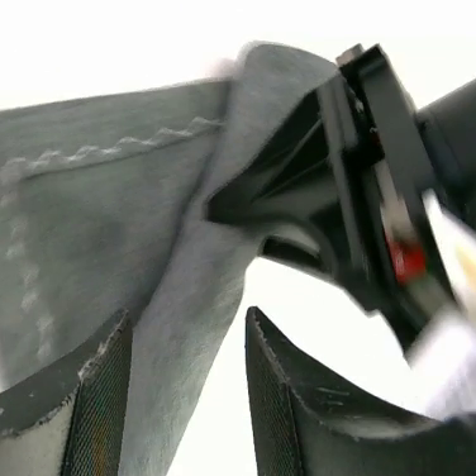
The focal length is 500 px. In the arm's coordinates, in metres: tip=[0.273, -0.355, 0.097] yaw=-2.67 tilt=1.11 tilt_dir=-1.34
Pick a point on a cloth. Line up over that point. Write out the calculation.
Cloth: pixel (79, 196)
Going straight down, the gripper lands at: (103, 326)
Offset right in the picture ≈ -0.013 m
Offset up in the picture ≈ 0.058 m
Picture right, in the arm's axes = (cos(yaw), sin(yaw)) = (cos(-2.67), sin(-2.67)) = (-0.891, -0.454)
Picture up, in the arm's axes = (-sin(yaw), cos(yaw)) = (0.454, -0.891)
Move = offset right × picture right + offset up × picture up = -0.013 × (-0.891, -0.454) + 0.058 × (0.454, -0.891) = (0.038, -0.046) m
Goal = tip + move = (0.273, -0.355) + (0.038, -0.046) = (0.311, -0.401) m
Distance to move = √(0.038² + (-0.046)²) = 0.060 m
Lined up before moving (within 0.02 m)? 0.060 ≥ 0.02, so no
